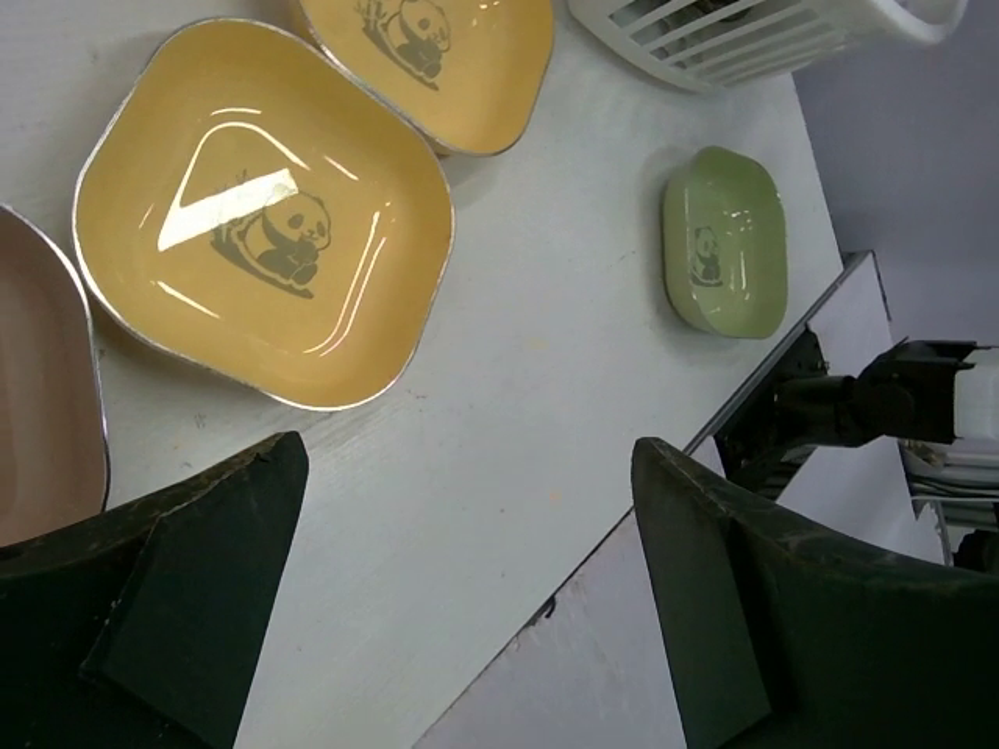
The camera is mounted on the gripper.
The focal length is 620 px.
How far must the arm move sideways so the gripper is aligned with the green plate seen at (x=723, y=211)? (Unit: cm) Format: JSON Use signs: + is right.
=> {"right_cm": 19.9}
Which way is the beige plate seen at (x=53, y=451), left or right of the gripper jaws? Format: JSON
=> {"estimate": "left"}
The yellow plate seen at (x=266, y=217) sits on which side of the fingers, left or right? Format: JSON
=> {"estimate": "left"}
